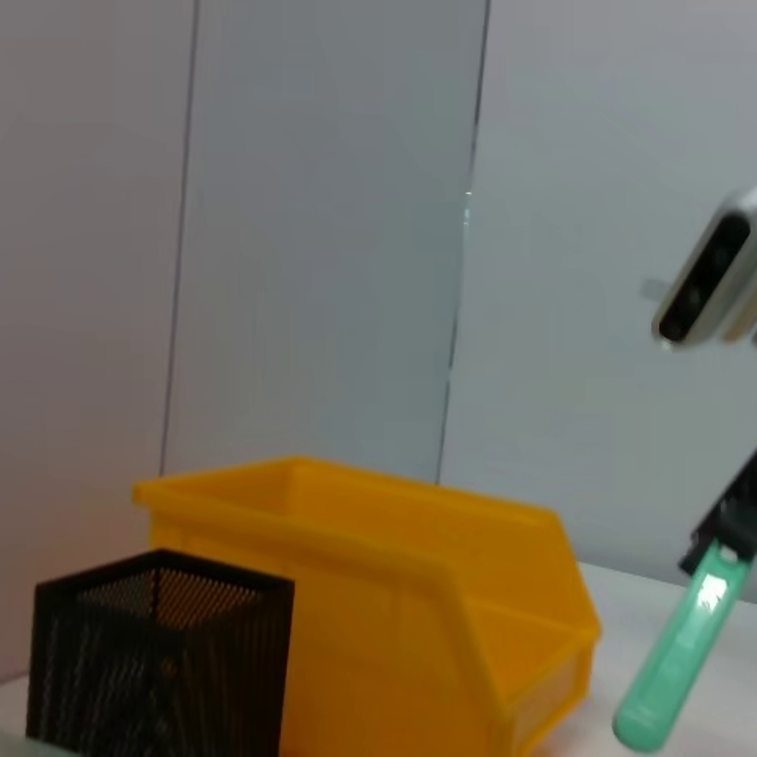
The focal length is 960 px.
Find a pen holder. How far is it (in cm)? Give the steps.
Location: (152, 661)
Edge pixels: (32, 647), (287, 664)
Apparent size = √((287 − 32)² + (664 − 647)²) = 256 px
Actual size ≈ 9.7 cm
Depth = focal length × actual size ÷ apparent size = 960 × 9.7 ÷ 256 = 36.4 cm
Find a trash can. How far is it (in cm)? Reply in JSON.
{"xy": [404, 600], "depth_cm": 43.4}
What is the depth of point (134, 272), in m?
0.567
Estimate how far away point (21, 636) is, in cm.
53.1
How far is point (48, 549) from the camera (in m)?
0.538
